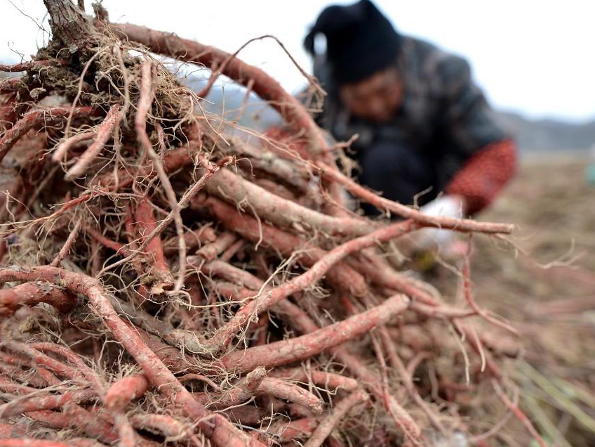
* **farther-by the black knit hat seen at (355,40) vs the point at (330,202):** 1.5 feet.
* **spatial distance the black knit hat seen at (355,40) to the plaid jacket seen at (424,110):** 1.0 feet.
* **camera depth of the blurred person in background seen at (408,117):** 4.9 feet.
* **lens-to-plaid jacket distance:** 4.9 feet.
